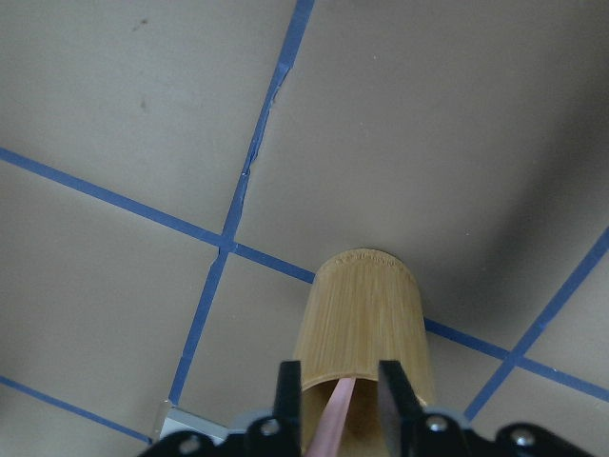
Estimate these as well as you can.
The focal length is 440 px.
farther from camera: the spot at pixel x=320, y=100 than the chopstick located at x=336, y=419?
Yes
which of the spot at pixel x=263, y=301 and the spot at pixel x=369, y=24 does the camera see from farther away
spot at pixel x=263, y=301
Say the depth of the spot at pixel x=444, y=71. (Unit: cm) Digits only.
26.2
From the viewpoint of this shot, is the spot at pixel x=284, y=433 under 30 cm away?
Yes
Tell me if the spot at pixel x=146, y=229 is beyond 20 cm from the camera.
Yes
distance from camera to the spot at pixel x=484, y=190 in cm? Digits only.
28.8
